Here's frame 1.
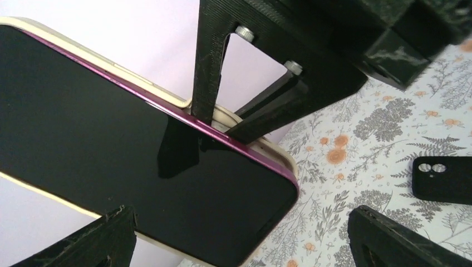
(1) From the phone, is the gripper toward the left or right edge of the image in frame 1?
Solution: right
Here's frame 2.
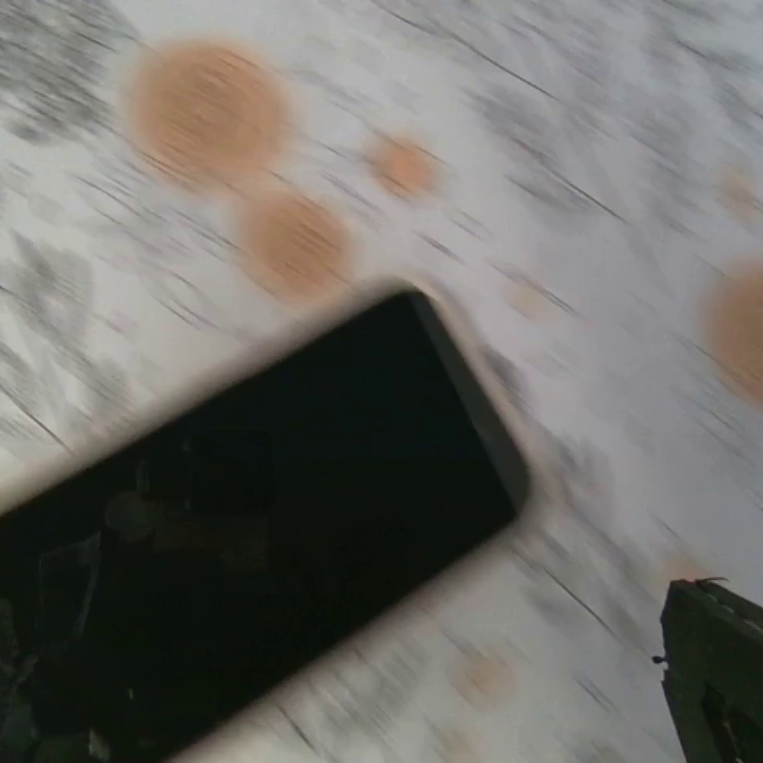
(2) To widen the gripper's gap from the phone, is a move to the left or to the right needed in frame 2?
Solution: right
